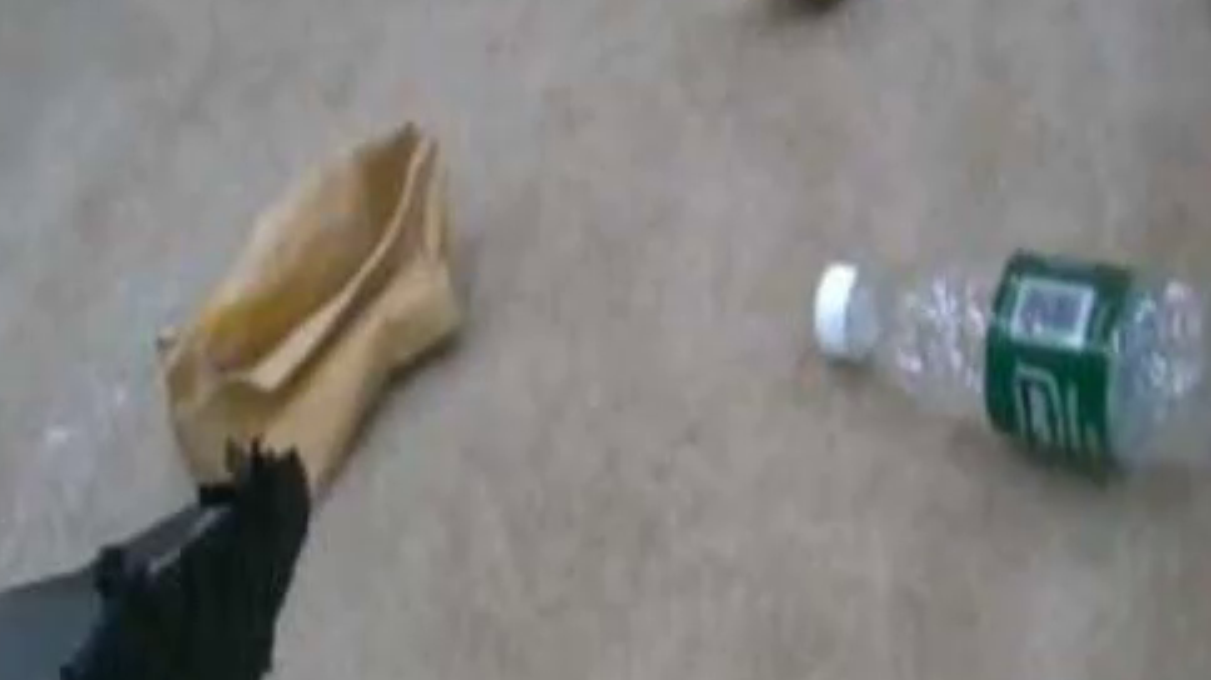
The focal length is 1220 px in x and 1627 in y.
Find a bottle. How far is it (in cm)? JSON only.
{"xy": [1084, 358], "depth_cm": 47.9}
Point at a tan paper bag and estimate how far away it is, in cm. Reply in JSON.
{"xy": [334, 301], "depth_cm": 61.0}
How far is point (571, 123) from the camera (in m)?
0.737
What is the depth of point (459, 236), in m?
0.697
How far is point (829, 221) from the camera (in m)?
0.647
